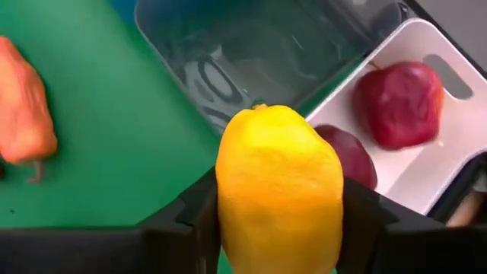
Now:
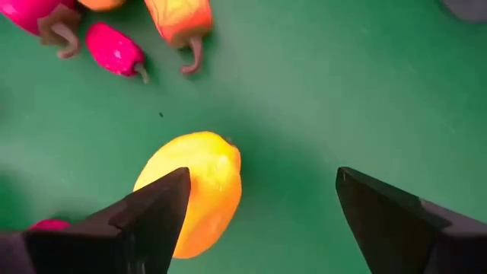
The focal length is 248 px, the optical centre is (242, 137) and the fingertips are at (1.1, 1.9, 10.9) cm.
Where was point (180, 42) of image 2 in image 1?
[24, 163]
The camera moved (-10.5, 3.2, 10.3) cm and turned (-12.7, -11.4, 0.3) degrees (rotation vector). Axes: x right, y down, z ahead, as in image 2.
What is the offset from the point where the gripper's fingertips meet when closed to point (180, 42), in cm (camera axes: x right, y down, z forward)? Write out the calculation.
Match in image 1: (24, 163)
Lens distortion: small
Without the rotation = (24, 163) rotated by (12.7, 11.4, -0.3) degrees = (99, 109)
Shift in x = 99 - 180 = -81 px
Pixels from centre = 99 - 242 = -143 px
Depth = (focal length × move right - pixels from centre × move ahead) / shift = (248 × (-10.5) - (-143) × 10.3) / (-81) = (-2604 - (-1472.9)) / (-81) = -1131.1 / (-81) = 14.0 cm
Right of the camera = (x - centre x) × depth / focal length = (180 - 242) × 14.0 / 248 = -3.5 cm
Down from the camera = (y - centre y) × depth / focal length = (42 - 137) × 14.0 / 248 = -5.4 cm
From the fingertips = (right, down, depth) - fingertips = (-3.5, -5.4, 14.0) - (1.1, 1.9, 10.9) = (-4.6, -7.3, 3.1) cm
If I closed now, would that point be between the fingertips? no
